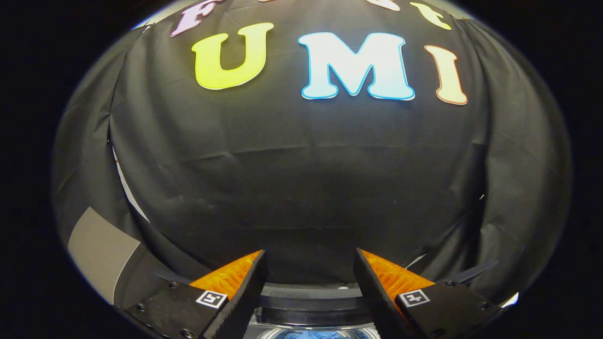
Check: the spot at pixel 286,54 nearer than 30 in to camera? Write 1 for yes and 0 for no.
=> 1
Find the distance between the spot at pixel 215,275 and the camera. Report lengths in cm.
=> 9 cm.
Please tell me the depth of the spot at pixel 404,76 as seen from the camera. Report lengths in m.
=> 0.41 m.
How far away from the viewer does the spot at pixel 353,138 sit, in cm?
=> 53 cm.
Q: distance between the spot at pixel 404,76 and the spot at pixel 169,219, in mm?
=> 1164 mm.
